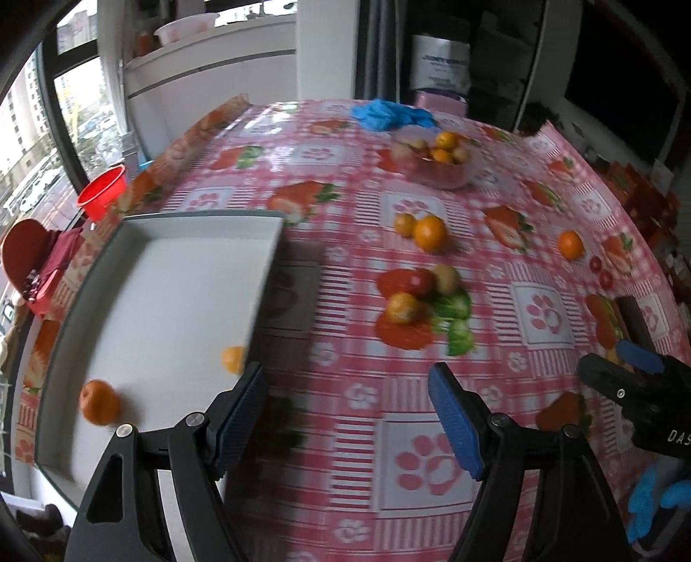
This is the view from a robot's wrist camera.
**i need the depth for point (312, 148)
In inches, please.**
14.0 in

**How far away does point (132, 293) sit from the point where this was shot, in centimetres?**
19.8 cm

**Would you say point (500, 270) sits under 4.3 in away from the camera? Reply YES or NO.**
NO

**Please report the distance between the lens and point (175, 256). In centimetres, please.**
22.6 cm

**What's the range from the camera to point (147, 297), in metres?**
0.197 m

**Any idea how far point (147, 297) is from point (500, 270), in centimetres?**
34.0 cm

